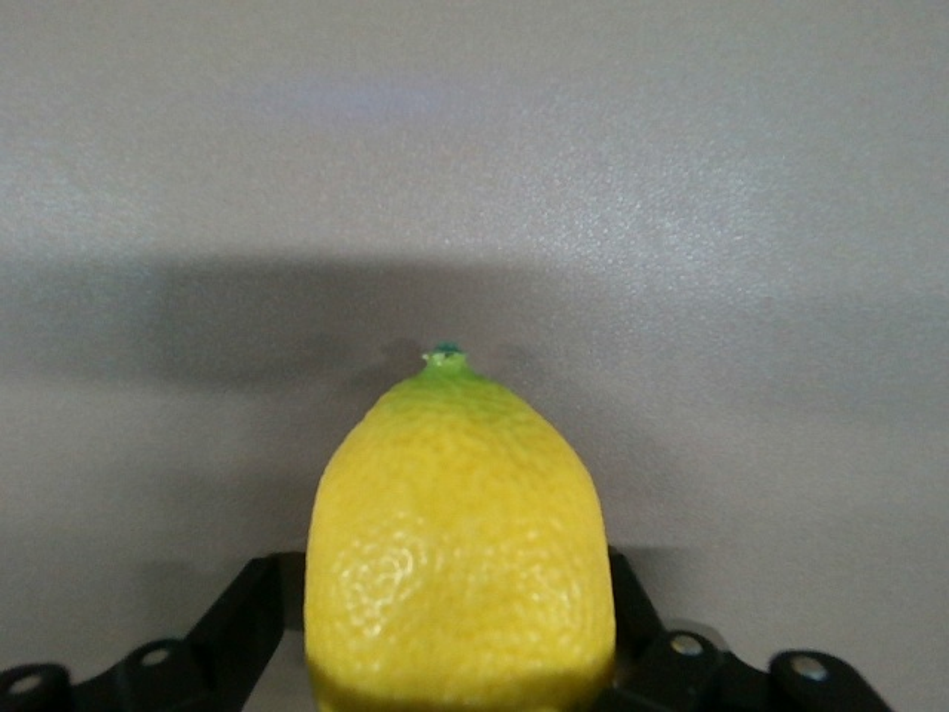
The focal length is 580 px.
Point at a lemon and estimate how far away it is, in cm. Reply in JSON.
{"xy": [460, 594], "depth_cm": 8.5}
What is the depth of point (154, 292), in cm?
13.3
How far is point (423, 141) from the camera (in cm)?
12.8
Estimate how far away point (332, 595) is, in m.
0.091
